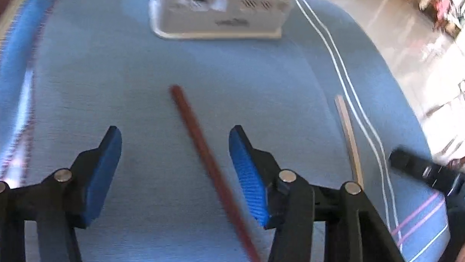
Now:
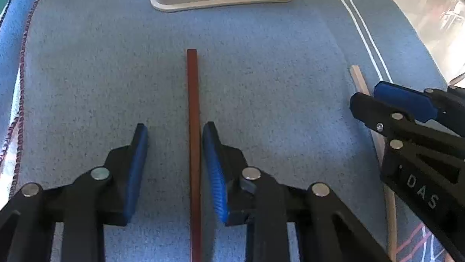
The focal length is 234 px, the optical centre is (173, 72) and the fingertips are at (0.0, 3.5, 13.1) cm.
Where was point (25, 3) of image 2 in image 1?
[34, 14]
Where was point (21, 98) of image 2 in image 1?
[31, 107]
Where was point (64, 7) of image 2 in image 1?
[72, 23]
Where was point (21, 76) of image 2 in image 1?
[31, 85]
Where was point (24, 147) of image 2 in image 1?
[32, 154]
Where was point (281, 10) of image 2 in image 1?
[269, 46]
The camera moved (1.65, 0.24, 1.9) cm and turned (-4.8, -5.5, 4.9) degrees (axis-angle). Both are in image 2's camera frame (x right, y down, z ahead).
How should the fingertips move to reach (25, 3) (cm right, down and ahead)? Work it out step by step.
In image 1: (34, 14)
Lens distortion: too large to triangulate
Estimated depth ≈ 16.6 cm
Right of the camera ≈ -12.8 cm
Down from the camera ≈ -6.0 cm
From the fingertips = (right, down, depth) − fingertips = (-12.8, -6.0, 16.6) − (0.0, 3.5, 13.1) = (-12.8, -9.5, 3.5) cm
Between the fingers? no
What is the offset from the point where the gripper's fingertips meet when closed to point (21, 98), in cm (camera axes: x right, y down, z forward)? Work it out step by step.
In image 1: (31, 107)
Lens distortion: too large to triangulate
Estimated depth ≈ 13.2 cm
Right of the camera ≈ -10.2 cm
Down from the camera ≈ 1.7 cm
From the fingertips = (right, down, depth) − fingertips = (-10.2, 1.7, 13.2) − (0.0, 3.5, 13.1) = (-10.2, -1.8, 0.1) cm
Between the fingers? no
